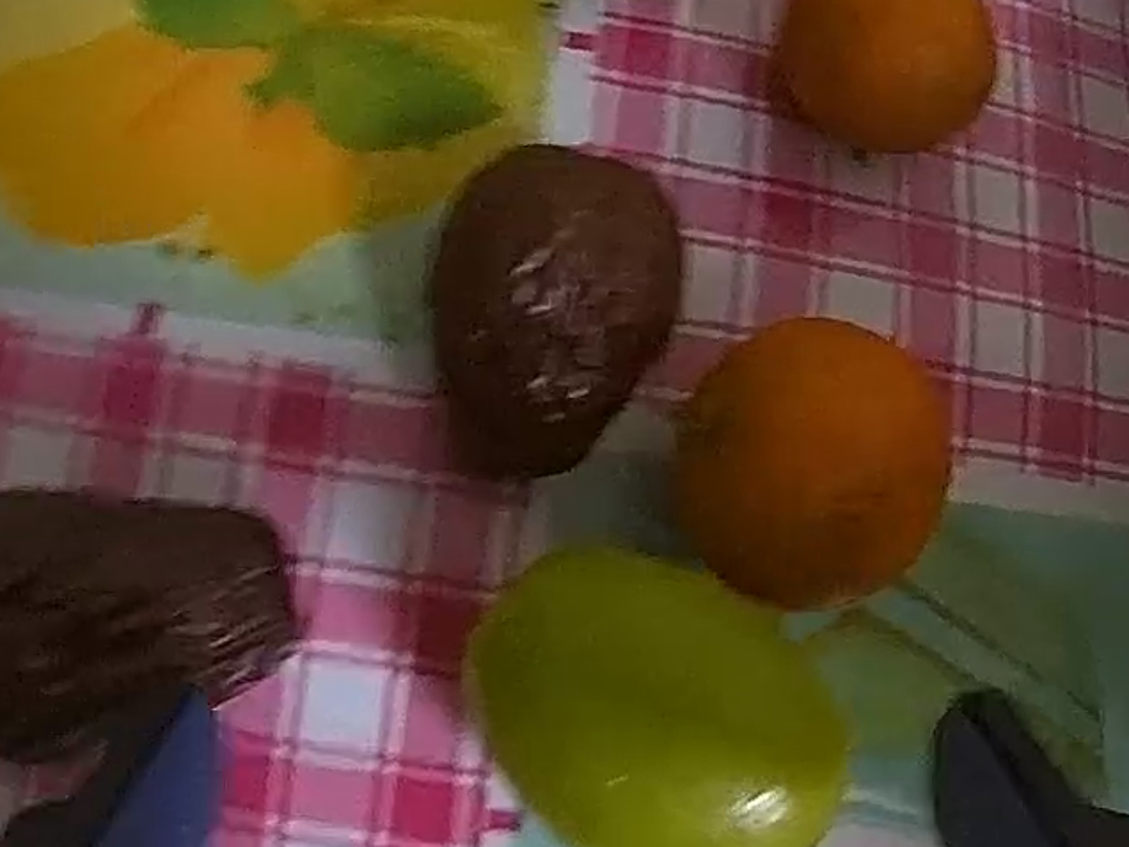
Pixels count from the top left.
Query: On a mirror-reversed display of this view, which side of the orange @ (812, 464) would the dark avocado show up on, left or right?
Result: right
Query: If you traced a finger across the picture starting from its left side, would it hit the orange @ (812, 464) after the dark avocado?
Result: yes
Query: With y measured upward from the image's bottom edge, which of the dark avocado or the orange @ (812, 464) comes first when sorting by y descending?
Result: the orange
